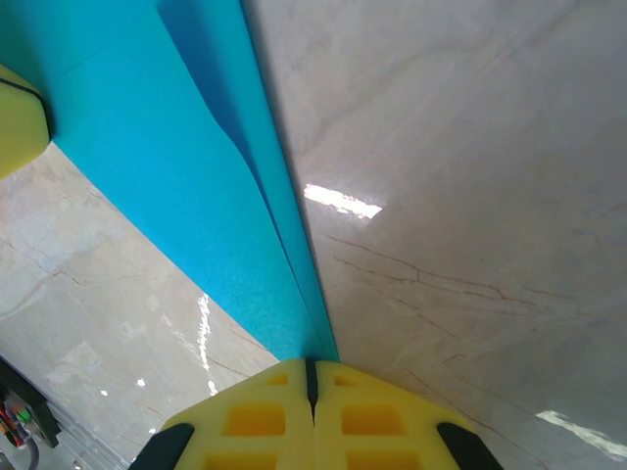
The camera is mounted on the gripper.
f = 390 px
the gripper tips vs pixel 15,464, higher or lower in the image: Higher.
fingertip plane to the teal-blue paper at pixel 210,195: 9mm.
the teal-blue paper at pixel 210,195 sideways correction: Left 23mm.
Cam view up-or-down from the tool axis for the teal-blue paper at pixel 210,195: Up.
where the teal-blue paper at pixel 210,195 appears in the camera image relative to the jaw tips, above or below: Above.
